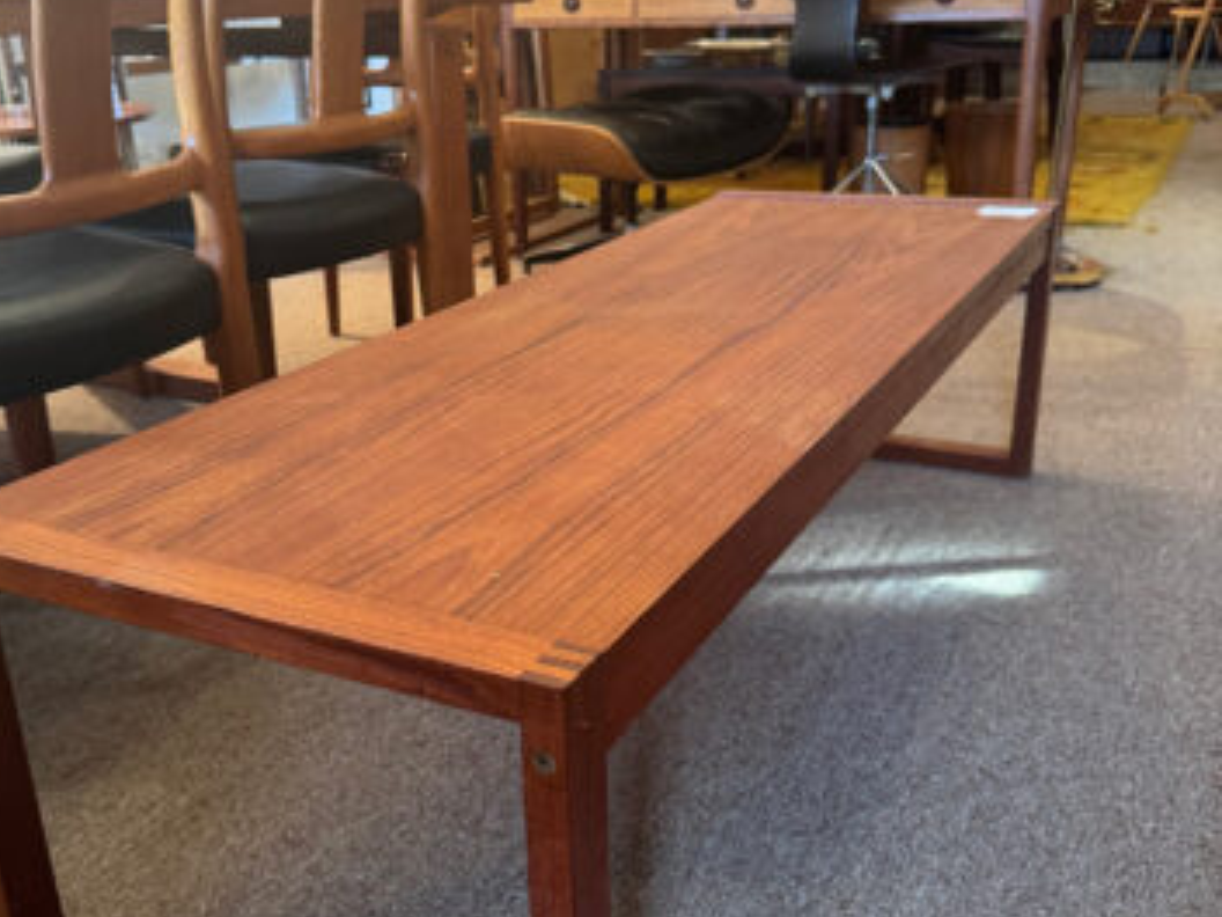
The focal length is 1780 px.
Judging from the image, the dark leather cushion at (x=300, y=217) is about 43 centimetres long.
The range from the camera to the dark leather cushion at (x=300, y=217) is 248 centimetres.
